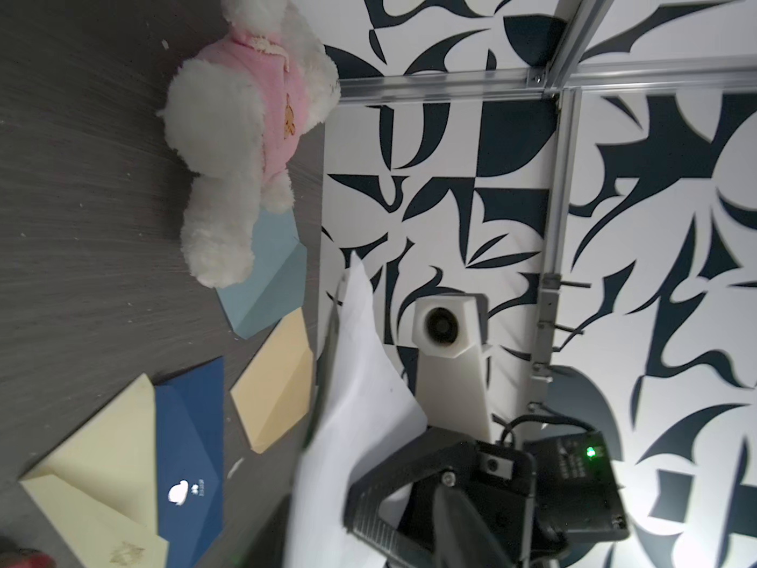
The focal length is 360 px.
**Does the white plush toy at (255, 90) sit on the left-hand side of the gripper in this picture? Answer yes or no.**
yes

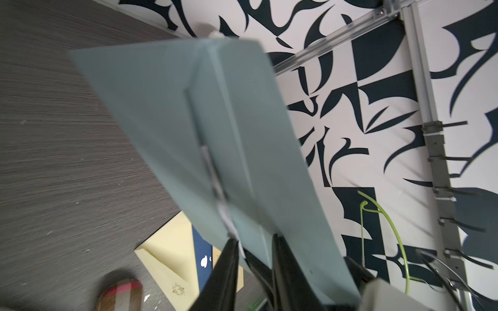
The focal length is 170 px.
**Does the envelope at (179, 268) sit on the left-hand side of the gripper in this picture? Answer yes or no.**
yes

